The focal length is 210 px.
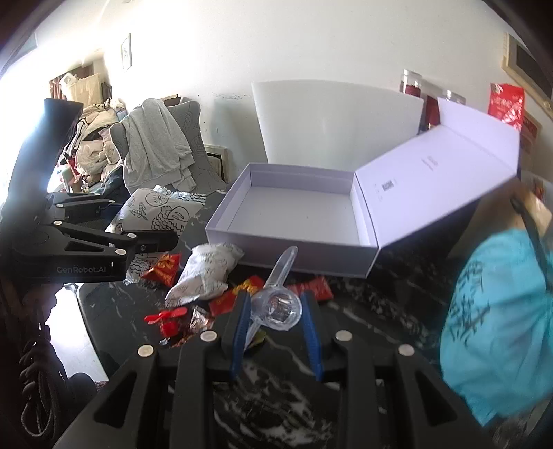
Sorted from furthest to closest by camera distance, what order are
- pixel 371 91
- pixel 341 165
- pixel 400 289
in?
pixel 341 165 → pixel 371 91 → pixel 400 289

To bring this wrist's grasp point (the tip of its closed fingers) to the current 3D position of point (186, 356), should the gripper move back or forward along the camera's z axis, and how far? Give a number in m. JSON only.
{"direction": "back", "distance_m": 0.070}

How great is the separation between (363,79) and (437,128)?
0.992 feet

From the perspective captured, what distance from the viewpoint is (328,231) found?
1.124 ft

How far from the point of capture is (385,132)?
1.101 feet

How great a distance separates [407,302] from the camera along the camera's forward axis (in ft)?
0.79

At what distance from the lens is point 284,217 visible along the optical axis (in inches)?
14.59

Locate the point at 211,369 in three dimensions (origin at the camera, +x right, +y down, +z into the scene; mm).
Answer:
(-21, 44, 60)

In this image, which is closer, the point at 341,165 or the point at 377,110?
the point at 377,110

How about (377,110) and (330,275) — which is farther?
(377,110)

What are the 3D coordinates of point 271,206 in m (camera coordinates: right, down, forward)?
(-0.006, -0.061, 0.397)

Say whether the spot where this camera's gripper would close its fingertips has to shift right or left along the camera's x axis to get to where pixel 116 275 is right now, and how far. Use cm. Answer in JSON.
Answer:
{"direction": "left", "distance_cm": 9.7}

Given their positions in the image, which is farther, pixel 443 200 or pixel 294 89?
pixel 294 89

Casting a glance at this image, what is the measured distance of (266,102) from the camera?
379 mm

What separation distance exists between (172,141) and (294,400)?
0.98m

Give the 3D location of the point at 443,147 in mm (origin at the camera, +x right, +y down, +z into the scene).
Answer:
(272, -148, 238)

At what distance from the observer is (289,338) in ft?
0.71

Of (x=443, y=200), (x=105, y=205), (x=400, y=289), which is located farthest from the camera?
(x=400, y=289)

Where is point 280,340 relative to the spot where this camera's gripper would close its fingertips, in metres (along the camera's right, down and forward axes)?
(0.005, 0.075, 0.086)

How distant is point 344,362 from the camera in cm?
6.3

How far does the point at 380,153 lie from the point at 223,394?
474 millimetres

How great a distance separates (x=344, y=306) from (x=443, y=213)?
0.541 ft

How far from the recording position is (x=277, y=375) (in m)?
0.18

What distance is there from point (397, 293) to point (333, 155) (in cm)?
31.7

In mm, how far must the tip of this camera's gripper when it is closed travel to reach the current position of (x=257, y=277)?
147

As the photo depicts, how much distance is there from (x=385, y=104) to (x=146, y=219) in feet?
1.35

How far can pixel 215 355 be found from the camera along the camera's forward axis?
6.7cm
